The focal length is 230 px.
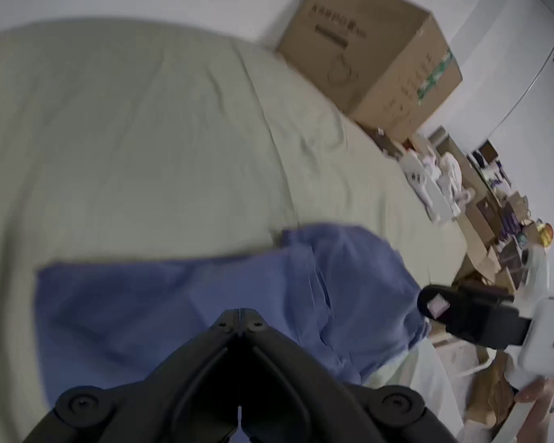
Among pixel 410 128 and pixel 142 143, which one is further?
pixel 410 128

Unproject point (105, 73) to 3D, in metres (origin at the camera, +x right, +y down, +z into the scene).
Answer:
(-0.290, -0.266, 0.266)

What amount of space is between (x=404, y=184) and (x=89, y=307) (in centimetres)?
68.6

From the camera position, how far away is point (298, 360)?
69 millimetres

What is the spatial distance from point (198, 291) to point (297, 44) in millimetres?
1114

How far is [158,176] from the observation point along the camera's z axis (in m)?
0.21

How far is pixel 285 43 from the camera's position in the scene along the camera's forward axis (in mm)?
907

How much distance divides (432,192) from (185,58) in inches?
31.84

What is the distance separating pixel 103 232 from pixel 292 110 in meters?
0.45

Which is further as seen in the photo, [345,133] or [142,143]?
[345,133]

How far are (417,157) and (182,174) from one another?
788 mm

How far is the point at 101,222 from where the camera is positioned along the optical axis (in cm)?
15.7

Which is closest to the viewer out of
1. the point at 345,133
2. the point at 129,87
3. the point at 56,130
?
the point at 56,130

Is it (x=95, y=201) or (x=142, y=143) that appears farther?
(x=142, y=143)

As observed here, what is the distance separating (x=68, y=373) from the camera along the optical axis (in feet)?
0.29

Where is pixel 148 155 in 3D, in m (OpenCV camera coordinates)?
(-0.140, -0.075, 0.220)

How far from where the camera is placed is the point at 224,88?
392 millimetres

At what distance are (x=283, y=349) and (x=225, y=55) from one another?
28.05 inches

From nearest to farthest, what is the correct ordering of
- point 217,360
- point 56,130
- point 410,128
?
1. point 217,360
2. point 56,130
3. point 410,128

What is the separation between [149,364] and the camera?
125 millimetres

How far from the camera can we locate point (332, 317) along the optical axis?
0.738 feet

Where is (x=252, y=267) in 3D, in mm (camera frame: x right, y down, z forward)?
(-21, 42, 204)

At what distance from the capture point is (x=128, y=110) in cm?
24.2
